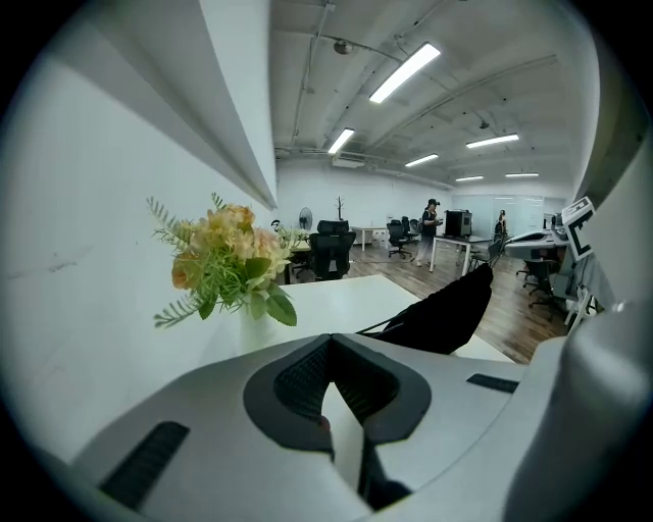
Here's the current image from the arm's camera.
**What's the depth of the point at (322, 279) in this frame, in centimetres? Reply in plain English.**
From where the picture was taken, the point at (322, 279) is about 187.3 cm away.

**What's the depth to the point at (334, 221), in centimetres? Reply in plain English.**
The point at (334, 221) has a depth from the camera of 144.4 cm.

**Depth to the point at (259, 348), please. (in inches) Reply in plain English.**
Measured from the camera, the point at (259, 348) is 7.8 in away.

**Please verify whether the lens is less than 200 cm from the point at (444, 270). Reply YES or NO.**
NO.

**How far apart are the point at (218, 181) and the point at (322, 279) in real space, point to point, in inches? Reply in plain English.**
The actual distance between the point at (218, 181) and the point at (322, 279) is close to 58.5 in.

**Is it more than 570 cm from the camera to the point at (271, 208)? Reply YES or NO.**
NO.

